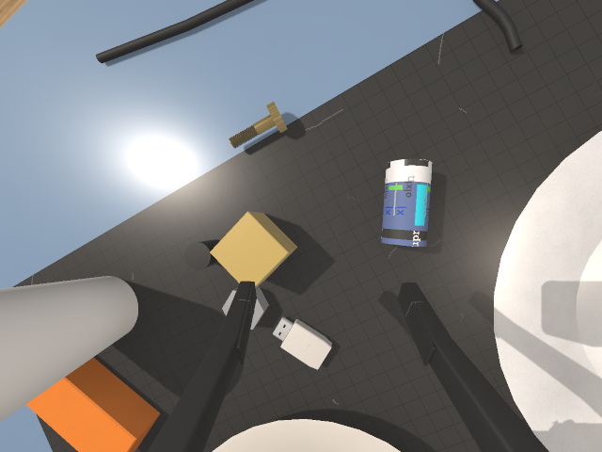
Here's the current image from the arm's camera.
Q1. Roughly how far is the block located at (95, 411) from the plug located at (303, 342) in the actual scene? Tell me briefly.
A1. ~153 millimeters

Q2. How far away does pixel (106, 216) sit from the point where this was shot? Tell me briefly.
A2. Around 200 millimeters.

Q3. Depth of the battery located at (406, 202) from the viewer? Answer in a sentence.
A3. The camera is 144 millimeters from the battery located at (406, 202).

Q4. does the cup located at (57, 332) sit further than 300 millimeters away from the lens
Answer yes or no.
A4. No

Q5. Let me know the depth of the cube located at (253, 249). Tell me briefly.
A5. 148 millimeters.

